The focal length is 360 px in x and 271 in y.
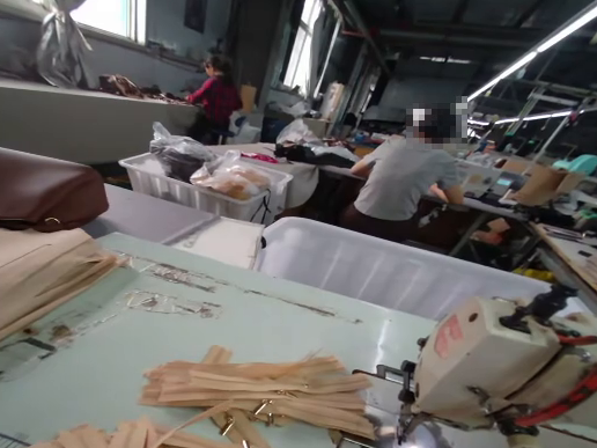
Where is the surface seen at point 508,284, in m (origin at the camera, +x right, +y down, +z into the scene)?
(0.719, 0.280, 1.255)

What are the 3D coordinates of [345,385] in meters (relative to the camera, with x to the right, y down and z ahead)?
(0.059, 0.255, 0.388)

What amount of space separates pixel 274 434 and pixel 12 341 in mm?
312

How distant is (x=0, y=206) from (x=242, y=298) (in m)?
0.479

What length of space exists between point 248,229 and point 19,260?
56.4 centimetres

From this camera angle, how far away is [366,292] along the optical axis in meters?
1.270

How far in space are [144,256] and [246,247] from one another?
0.271m

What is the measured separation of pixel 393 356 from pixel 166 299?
0.346 meters

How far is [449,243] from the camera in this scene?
2.539 meters

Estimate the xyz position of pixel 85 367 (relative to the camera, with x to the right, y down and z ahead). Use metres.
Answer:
(-0.224, 0.196, 0.324)

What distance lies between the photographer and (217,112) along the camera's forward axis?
14.082 ft

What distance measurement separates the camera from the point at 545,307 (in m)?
0.259

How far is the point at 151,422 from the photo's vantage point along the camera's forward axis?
25.6 centimetres

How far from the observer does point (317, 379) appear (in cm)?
38.0

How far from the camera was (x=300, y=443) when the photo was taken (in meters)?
0.285

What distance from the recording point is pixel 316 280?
4.170 feet

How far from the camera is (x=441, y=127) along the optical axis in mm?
1881

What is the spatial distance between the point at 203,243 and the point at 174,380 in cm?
53.3
